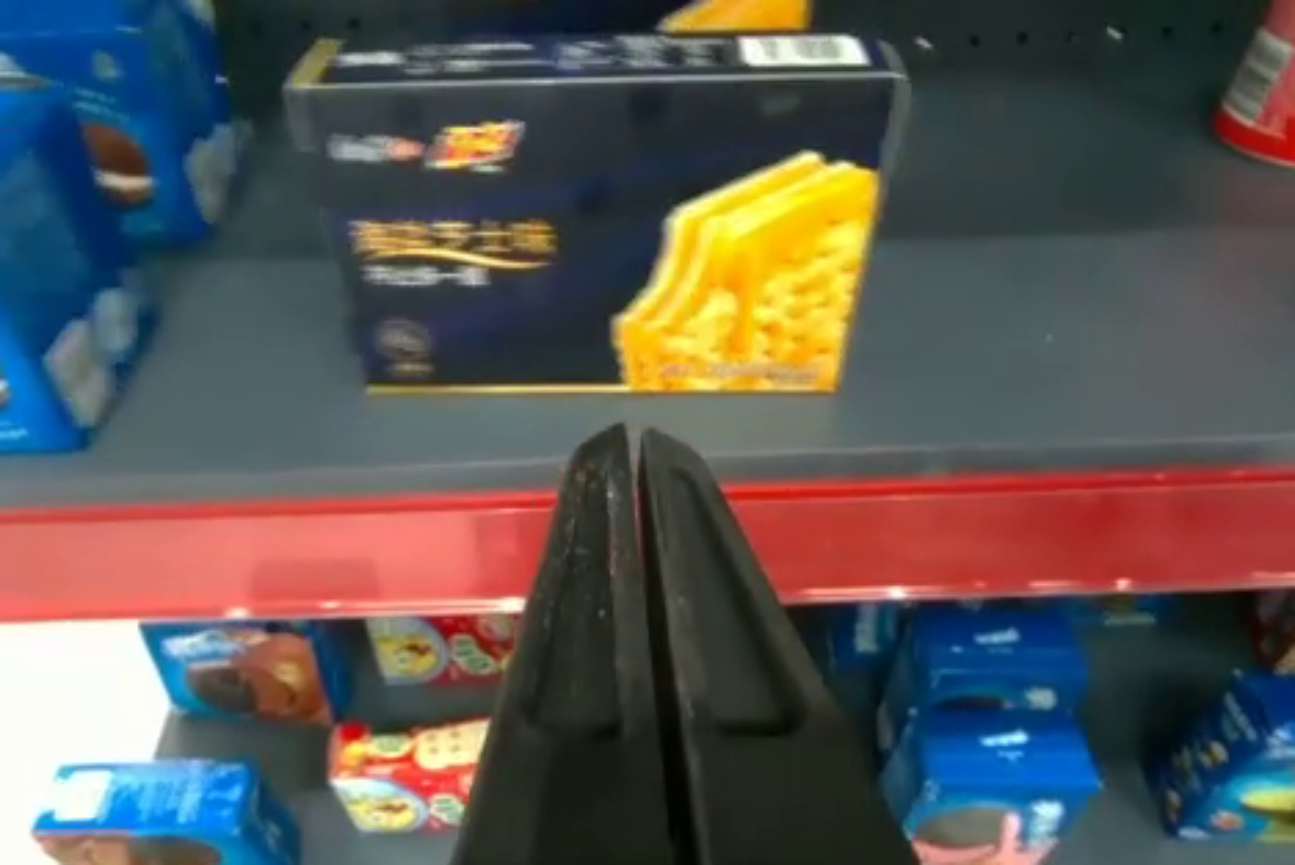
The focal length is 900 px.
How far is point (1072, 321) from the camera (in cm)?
31.9
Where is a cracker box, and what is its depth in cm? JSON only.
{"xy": [647, 128], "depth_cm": 22.4}
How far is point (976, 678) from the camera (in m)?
0.55
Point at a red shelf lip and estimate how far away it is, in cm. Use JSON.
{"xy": [1279, 526], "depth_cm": 27.3}
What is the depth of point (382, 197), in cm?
23.9
